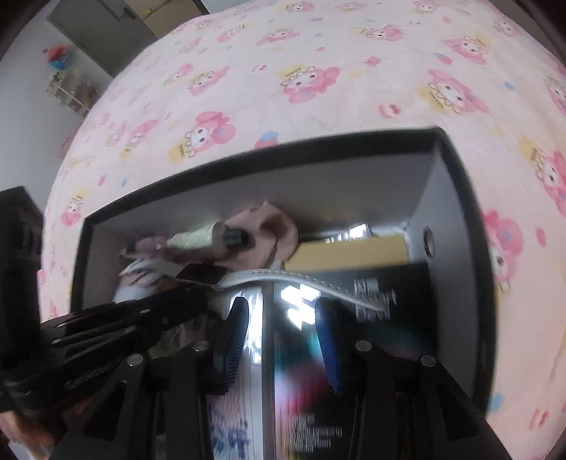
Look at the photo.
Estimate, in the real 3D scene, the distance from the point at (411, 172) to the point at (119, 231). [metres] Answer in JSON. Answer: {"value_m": 0.251}
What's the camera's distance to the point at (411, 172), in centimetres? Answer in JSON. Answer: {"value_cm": 10.8}
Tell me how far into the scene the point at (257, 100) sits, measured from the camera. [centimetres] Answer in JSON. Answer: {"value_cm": 26.2}
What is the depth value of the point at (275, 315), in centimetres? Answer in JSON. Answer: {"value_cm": 13.7}
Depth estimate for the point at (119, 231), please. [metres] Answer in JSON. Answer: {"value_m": 0.184}
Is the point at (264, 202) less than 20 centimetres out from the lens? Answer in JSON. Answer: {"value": true}
